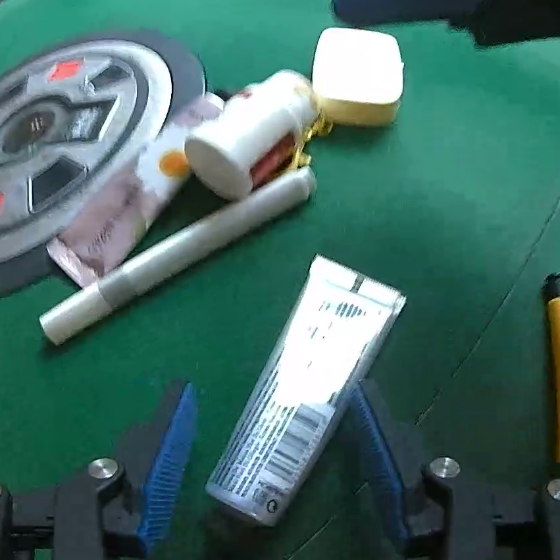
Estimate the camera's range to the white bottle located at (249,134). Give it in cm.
About 14.2 cm
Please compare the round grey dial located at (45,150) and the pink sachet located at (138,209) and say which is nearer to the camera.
The pink sachet
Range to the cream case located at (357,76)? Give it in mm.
About 180 mm
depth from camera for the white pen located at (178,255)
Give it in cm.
About 15.3 cm
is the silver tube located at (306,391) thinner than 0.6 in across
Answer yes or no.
No
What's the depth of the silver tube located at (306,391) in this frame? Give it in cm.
About 12.1 cm
